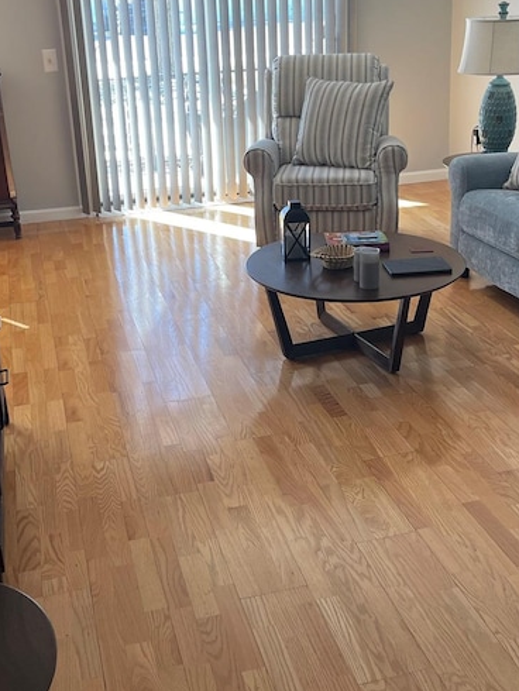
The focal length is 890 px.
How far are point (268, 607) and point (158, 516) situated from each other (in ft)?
1.72

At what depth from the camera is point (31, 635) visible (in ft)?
5.29

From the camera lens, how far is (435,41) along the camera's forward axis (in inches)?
241

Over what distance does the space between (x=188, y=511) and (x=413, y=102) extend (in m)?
4.34

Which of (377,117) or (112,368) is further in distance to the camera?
(377,117)

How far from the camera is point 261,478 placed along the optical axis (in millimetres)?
2884

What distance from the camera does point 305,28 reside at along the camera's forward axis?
577 cm

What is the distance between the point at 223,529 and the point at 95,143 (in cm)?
368

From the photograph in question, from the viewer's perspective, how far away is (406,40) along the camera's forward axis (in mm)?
6059

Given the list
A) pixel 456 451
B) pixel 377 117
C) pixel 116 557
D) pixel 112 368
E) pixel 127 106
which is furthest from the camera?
pixel 127 106

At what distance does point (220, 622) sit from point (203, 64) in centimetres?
421

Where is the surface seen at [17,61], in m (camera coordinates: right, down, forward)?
(-1.50, -1.77, 5.47)

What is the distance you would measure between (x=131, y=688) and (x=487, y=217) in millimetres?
2790

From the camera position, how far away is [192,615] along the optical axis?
2.31m

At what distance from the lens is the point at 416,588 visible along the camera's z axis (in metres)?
2.37

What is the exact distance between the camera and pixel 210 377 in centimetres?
357

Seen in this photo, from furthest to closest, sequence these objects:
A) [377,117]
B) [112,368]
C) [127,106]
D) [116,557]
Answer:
[127,106] → [377,117] → [112,368] → [116,557]

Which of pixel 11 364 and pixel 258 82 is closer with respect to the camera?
pixel 11 364

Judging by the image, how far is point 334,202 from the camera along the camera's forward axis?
15.0 ft

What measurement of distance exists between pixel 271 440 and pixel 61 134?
11.0ft

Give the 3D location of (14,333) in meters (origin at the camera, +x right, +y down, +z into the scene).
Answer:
(-1.12, -0.06, 4.10)

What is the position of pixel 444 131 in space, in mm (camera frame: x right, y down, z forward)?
(1341, -1545, 6372)

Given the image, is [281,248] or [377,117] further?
[377,117]
